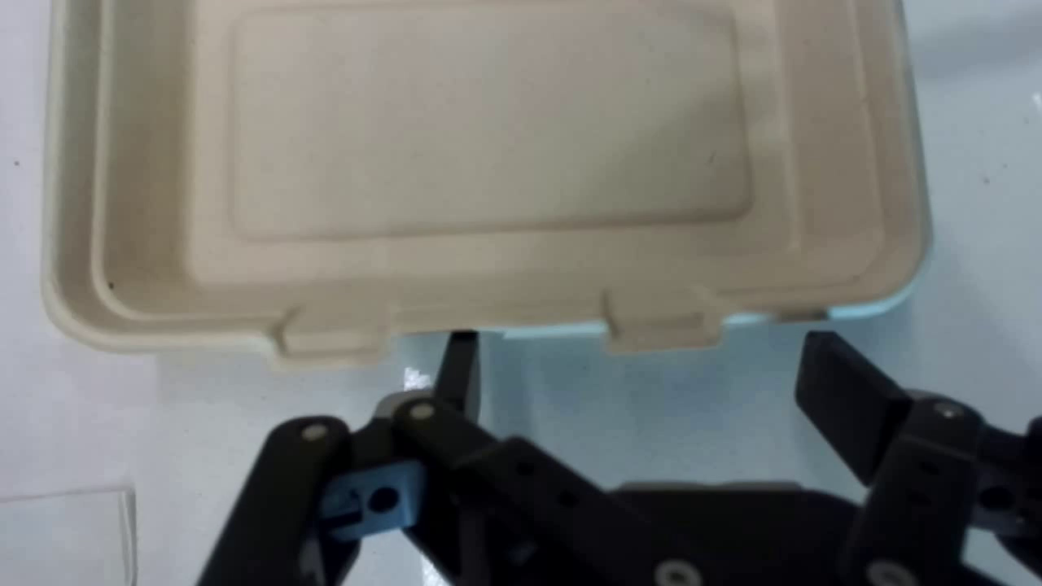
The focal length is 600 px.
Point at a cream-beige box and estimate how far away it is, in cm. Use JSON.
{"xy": [488, 123], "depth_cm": 20.9}
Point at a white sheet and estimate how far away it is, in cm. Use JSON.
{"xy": [62, 537], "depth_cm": 19.0}
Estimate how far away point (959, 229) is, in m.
0.206
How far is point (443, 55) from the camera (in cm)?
21.2
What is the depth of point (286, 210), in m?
0.205
